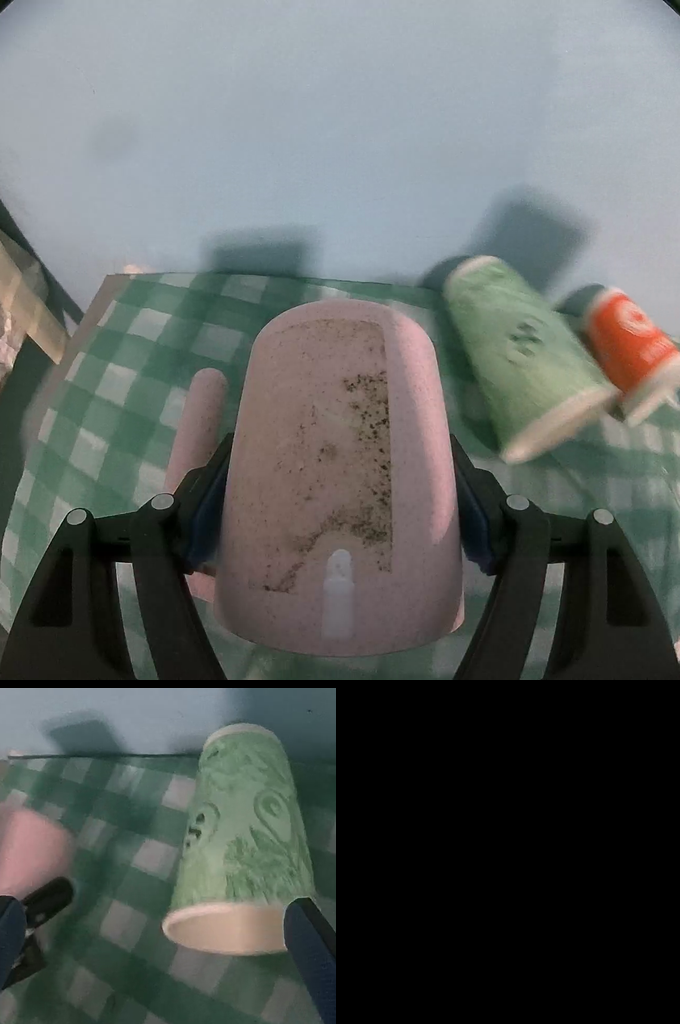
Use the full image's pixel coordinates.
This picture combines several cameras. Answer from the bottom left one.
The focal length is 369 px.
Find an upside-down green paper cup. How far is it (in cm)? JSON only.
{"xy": [246, 842], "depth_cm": 16.0}
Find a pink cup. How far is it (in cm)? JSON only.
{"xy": [14, 860], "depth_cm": 17.5}
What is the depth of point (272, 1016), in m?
0.183
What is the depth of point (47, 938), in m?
0.291
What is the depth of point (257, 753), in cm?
20.1
